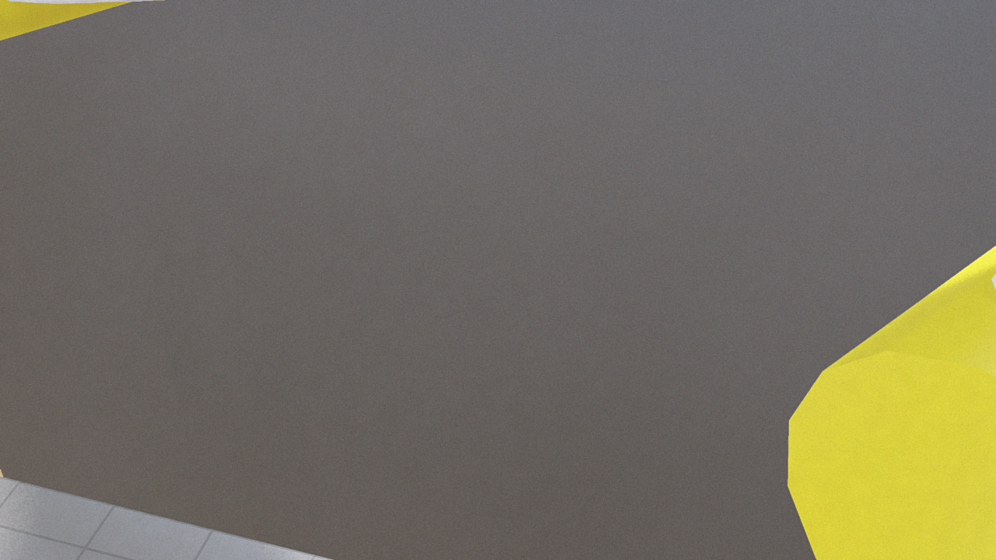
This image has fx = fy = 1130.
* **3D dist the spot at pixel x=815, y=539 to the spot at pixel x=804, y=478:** 0.5 in.
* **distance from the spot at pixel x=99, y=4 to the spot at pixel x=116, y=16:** 14.0 in.
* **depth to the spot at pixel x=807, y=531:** 7.8 in.
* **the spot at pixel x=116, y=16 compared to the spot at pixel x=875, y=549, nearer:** The spot at pixel x=875, y=549.
